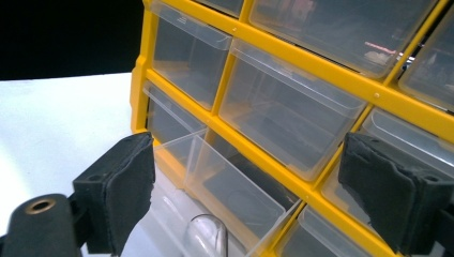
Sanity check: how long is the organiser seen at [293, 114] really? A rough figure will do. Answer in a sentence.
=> Tip to tip, the organiser seen at [293, 114] measures about 109 millimetres.
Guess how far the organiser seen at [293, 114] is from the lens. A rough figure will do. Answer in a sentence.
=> The depth of the organiser seen at [293, 114] is 190 millimetres.
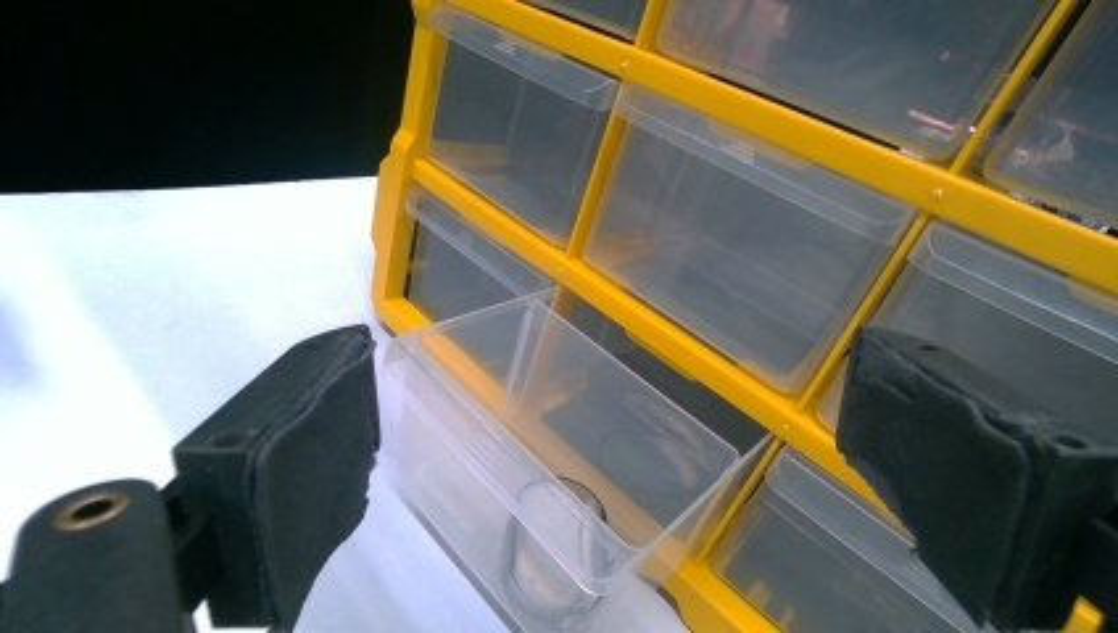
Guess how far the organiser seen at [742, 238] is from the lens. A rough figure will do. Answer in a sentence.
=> The depth of the organiser seen at [742, 238] is 218 millimetres.
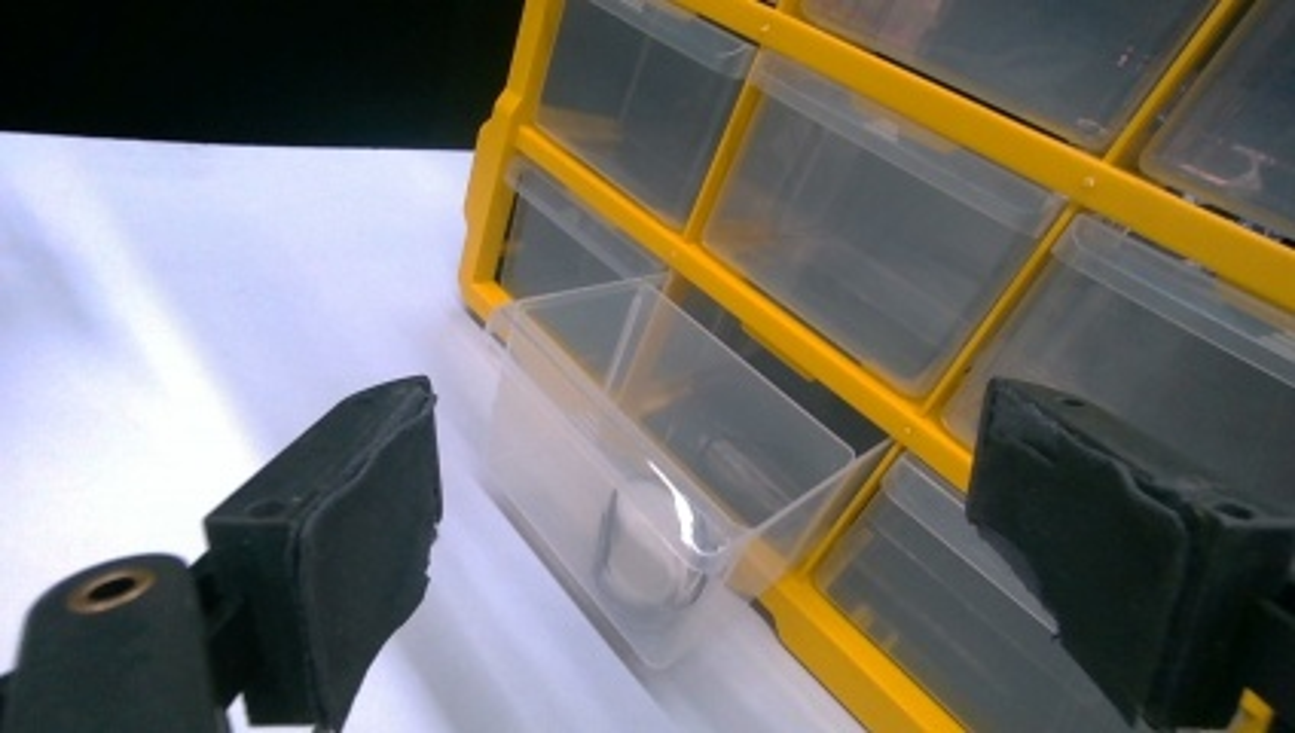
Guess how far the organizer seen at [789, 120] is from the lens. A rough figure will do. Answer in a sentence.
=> The depth of the organizer seen at [789, 120] is 248 millimetres.
